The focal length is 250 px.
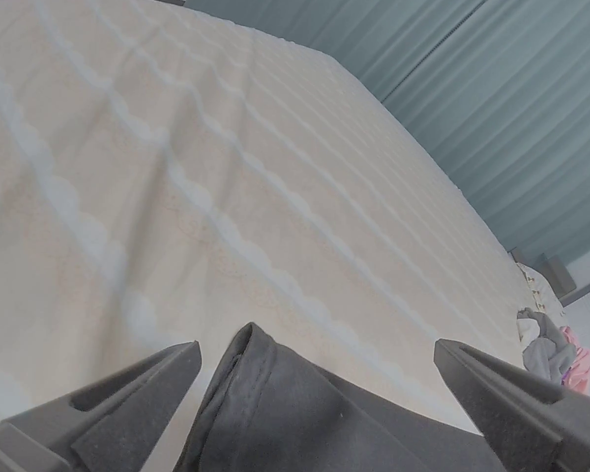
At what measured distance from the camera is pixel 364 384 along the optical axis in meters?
0.165

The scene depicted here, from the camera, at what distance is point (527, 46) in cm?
80.2

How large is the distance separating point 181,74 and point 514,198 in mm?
1766

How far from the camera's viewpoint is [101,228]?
0.118 meters

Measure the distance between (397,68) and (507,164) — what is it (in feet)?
2.811

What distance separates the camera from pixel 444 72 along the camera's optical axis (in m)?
1.087

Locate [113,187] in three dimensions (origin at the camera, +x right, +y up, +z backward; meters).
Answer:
(-0.108, 0.028, -0.133)

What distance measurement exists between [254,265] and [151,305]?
0.231ft

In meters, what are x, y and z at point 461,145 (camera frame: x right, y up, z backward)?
(0.951, 0.515, -1.229)

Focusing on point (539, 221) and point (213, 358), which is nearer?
point (213, 358)

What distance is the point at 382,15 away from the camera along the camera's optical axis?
1.077 meters

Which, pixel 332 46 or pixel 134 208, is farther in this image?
pixel 332 46

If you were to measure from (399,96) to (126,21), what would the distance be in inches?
55.35

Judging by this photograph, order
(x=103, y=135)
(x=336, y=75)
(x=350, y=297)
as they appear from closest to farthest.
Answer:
(x=103, y=135), (x=350, y=297), (x=336, y=75)

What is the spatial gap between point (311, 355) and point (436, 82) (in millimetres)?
1543

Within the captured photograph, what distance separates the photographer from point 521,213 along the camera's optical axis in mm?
1239

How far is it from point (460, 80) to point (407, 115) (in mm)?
367

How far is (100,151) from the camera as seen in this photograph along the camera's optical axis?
13.8 centimetres

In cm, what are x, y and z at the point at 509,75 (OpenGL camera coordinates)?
(114.0, 85.7, -92.9)

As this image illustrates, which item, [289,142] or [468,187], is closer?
[289,142]

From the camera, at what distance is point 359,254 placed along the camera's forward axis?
249 millimetres

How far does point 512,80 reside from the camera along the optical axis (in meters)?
0.936

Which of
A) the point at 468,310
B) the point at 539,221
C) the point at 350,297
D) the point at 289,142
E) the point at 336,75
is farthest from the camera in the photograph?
the point at 539,221
